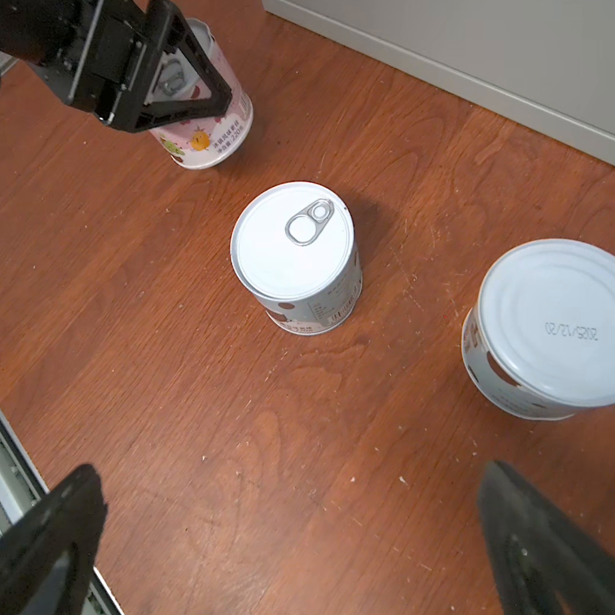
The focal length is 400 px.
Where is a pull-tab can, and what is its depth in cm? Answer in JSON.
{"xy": [294, 253], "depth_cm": 23.7}
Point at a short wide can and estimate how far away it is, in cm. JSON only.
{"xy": [565, 334], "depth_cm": 18.6}
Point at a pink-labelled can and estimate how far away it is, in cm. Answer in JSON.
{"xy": [199, 143], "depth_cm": 28.5}
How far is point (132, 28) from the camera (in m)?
0.20
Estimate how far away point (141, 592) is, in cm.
23.8
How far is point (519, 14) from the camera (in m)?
0.25
